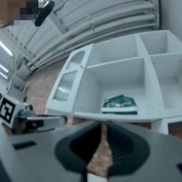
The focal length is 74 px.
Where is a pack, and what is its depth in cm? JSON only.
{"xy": [119, 104], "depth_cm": 31.9}
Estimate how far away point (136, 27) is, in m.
0.923
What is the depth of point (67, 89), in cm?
47.4
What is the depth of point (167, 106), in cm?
38.4
